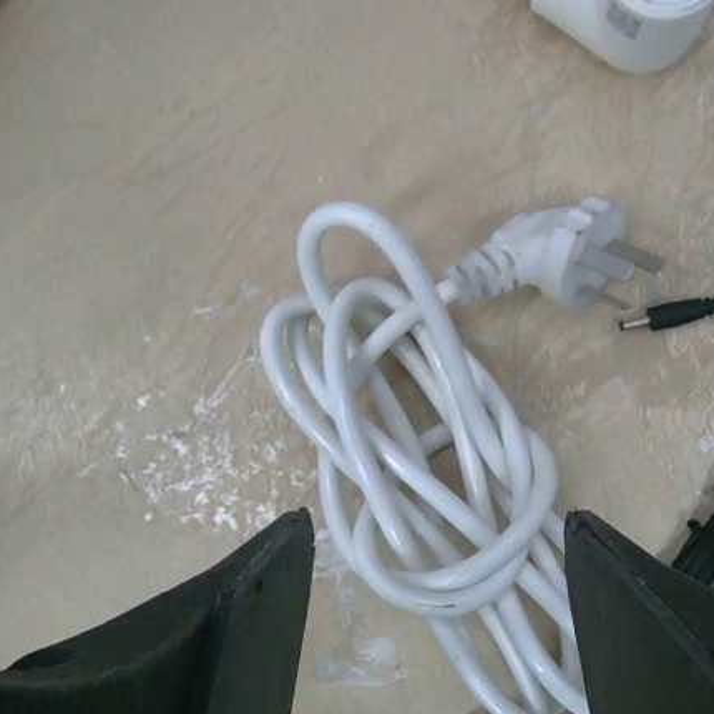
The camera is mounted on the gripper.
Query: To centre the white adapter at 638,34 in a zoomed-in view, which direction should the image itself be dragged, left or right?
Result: Left
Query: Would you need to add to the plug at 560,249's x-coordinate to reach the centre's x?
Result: No
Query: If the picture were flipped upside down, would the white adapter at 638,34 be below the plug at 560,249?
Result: Yes
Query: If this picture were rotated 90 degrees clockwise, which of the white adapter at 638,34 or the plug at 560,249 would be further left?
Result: The plug
